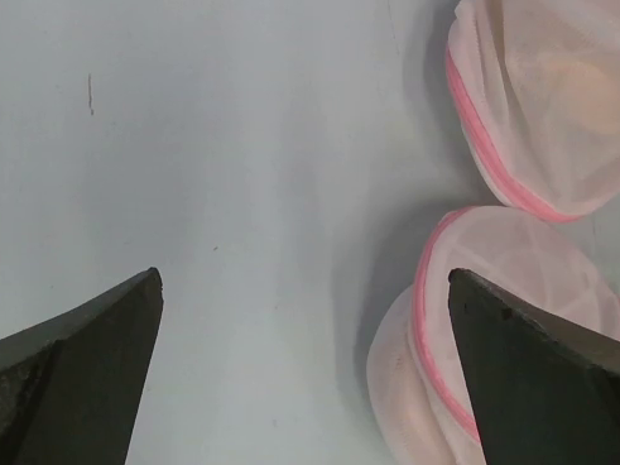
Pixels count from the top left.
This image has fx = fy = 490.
Query: what is distance of pixel (x=594, y=317) to the camera
Tell me briefly.
Result: Roughly 0.309 metres from the viewpoint.
Query: From the camera, how far is pixel (x=554, y=95)? Answer in a sentence.
Result: It's roughly 0.304 metres from the lens.
Query: How far is pixel (x=263, y=269) from where the picture was taken? Answer in a sentence.
Result: It's about 0.328 metres away.
Query: I need the actual distance from pixel (x=263, y=269) to pixel (x=523, y=245), not the on-screen one. Tell me briefly.
Result: Just about 0.166 metres.
Query: What's the depth of pixel (x=534, y=48) in this frame? Answer in a sentence.
Result: Its depth is about 0.291 metres.
Query: Please report the distance between the lens and pixel (x=61, y=30). Answer in a sentence.
Result: The camera is 0.300 metres from pixel (x=61, y=30).
Query: Range to pixel (x=42, y=68)? Tell me briefly.
Result: 0.299 metres.
Query: What is the distance between the camera and pixel (x=523, y=245)? Tell me briefly.
Result: 0.305 metres, roughly.
